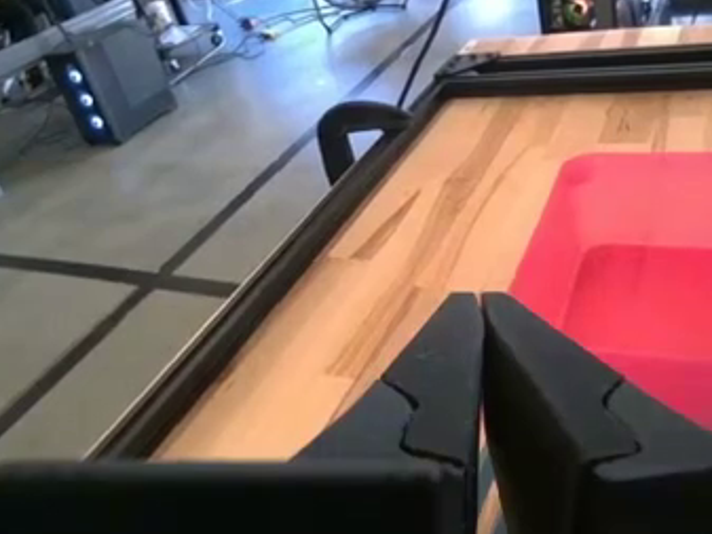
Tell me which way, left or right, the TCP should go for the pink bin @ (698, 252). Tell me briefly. Right, judging by the image.
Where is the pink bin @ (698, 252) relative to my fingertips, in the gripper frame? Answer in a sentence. Shift 0.176 m to the right, 0.127 m down and 0.324 m forward.
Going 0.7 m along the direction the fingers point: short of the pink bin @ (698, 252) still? No.
